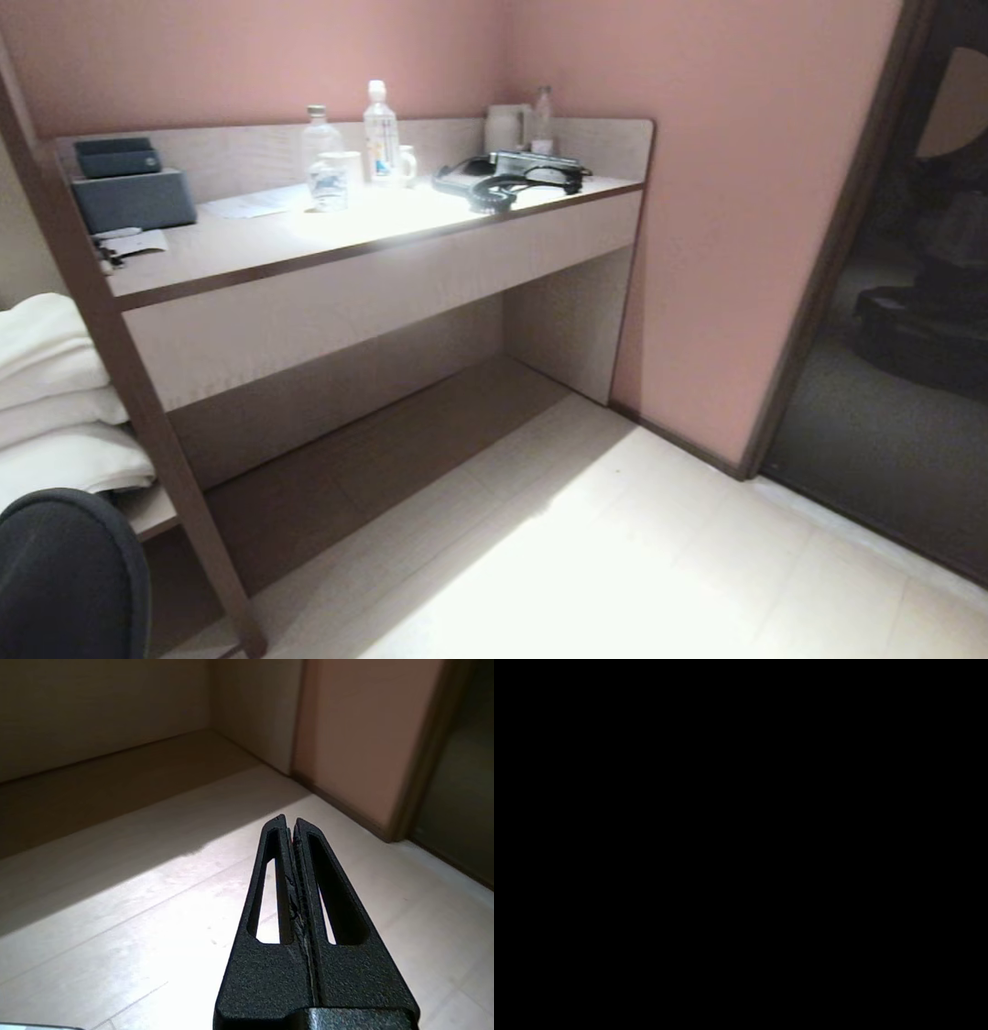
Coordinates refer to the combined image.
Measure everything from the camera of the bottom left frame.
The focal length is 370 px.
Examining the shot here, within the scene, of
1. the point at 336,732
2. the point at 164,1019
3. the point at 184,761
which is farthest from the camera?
the point at 184,761

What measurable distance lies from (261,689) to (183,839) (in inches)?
26.39

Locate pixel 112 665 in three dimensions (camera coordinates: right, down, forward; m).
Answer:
(-0.467, -0.622, 1.307)

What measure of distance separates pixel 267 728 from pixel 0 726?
0.896 meters

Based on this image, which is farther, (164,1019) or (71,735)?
(71,735)

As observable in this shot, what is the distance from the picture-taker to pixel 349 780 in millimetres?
1215

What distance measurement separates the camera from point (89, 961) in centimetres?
82.5

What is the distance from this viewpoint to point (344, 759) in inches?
47.07

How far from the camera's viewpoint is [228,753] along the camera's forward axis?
148.2 centimetres

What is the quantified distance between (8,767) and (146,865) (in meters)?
0.686

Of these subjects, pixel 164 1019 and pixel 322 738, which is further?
pixel 322 738

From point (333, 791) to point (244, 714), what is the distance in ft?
1.678

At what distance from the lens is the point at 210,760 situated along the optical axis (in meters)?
1.441

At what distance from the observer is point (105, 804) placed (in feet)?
4.052

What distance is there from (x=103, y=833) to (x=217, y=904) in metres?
0.432

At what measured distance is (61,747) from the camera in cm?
137.6

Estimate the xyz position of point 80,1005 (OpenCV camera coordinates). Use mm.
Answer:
(-330, 321, 752)

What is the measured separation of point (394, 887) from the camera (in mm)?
994

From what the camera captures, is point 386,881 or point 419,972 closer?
point 419,972

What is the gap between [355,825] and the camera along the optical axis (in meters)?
1.206

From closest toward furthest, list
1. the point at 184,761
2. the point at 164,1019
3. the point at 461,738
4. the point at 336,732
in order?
the point at 164,1019
the point at 461,738
the point at 336,732
the point at 184,761

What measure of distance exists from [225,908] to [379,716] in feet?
2.216

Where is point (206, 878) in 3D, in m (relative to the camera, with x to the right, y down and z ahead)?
(-0.108, 0.094, 1.030)
